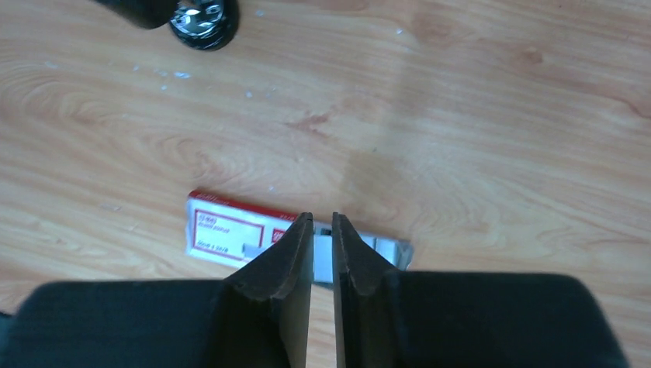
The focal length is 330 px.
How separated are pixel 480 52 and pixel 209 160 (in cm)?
15.4

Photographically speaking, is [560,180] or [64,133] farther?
[64,133]

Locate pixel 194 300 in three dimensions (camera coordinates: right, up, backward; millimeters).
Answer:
(-13, -11, -32)

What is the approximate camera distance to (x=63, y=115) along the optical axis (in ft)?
0.641

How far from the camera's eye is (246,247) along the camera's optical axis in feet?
0.642

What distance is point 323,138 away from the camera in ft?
0.592

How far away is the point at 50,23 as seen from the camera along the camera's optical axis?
17.8cm

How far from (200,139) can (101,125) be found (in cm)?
6.3

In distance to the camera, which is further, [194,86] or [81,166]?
[81,166]

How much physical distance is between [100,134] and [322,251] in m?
0.150

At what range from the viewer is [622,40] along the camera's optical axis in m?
0.150

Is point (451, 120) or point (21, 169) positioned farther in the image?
point (21, 169)

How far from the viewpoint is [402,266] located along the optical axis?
0.632 ft

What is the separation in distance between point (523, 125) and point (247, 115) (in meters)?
0.142

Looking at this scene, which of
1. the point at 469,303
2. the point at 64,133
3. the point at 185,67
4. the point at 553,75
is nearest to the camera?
the point at 469,303

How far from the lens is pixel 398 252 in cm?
19.1

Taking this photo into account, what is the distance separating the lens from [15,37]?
183 mm

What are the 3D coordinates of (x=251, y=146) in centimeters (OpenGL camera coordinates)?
(-4.1, 2.1, -18.7)

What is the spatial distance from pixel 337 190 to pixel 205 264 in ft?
0.337

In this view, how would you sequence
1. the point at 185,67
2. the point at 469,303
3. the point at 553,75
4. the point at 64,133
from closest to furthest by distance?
1. the point at 469,303
2. the point at 553,75
3. the point at 185,67
4. the point at 64,133

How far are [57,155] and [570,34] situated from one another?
11.41 inches

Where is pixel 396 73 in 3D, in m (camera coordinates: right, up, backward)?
(0.035, 0.055, -0.165)

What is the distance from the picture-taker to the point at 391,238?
194 mm
